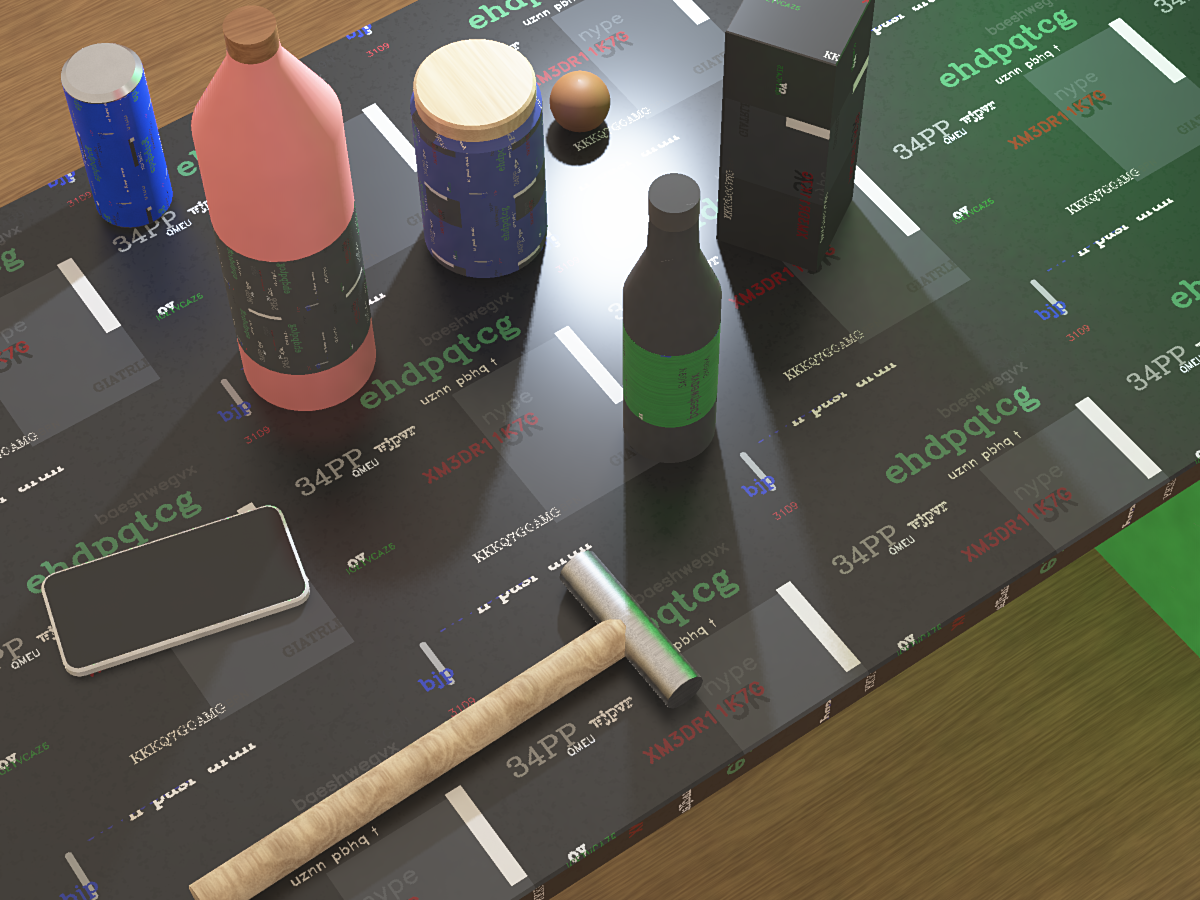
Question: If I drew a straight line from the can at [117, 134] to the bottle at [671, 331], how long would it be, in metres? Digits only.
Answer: 0.41

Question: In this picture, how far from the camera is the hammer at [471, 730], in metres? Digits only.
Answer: 1.45

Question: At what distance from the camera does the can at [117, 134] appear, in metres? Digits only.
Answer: 1.61

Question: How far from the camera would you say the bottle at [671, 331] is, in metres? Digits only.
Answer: 1.47

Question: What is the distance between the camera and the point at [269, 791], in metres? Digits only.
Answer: 1.45

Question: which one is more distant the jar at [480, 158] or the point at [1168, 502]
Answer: point at [1168, 502]

